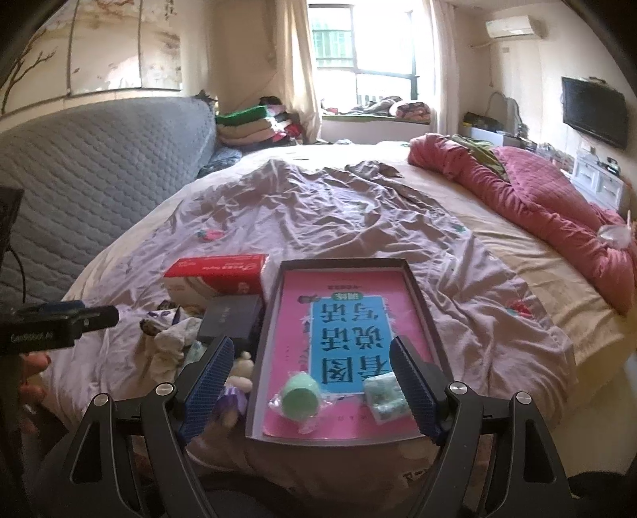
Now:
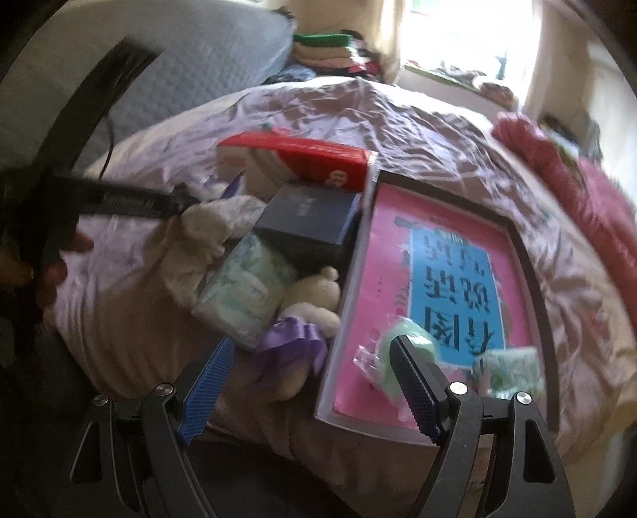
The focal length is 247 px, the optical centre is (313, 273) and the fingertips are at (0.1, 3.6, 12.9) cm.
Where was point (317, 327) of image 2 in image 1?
[237, 388]
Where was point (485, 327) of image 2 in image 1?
[378, 359]
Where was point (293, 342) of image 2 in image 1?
[222, 397]
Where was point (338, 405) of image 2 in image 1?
[265, 430]
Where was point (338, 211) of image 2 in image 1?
[246, 313]
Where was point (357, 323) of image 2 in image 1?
[273, 380]
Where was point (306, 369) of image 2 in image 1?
[235, 412]
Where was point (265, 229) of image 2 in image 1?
[203, 337]
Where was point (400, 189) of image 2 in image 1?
[303, 270]
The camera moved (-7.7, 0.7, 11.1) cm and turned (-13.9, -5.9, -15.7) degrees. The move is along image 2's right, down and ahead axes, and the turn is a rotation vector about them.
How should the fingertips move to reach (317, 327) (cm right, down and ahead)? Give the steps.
In image 1: (237, 388)
Lens distortion: too large to triangulate
Depth ≈ 13.6 cm
Right of the camera = (x − centre x) × depth / focal length = (317 − 313) × 13.6 / 247 = 0.2 cm
Down from the camera = (y − centre y) × depth / focal length = (327 − 273) × 13.6 / 247 = 3.0 cm
Offset = (right, down, depth) − fingertips = (0.2, 3.0, 13.6) − (0.1, 3.6, 12.9) = (0.1, -0.6, 0.7) cm
Between the fingers? maybe
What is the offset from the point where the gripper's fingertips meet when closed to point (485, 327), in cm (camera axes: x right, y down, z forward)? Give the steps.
In image 1: (378, 359)
Lens distortion: too large to triangulate
Depth ≈ 19.1 cm
Right of the camera ≈ 16.6 cm
Down from the camera ≈ 5.2 cm
Offset = (right, down, depth) − fingertips = (16.6, 5.2, 19.1) − (0.1, 3.6, 12.9) = (16.5, 1.6, 6.2) cm
Between the fingers? no
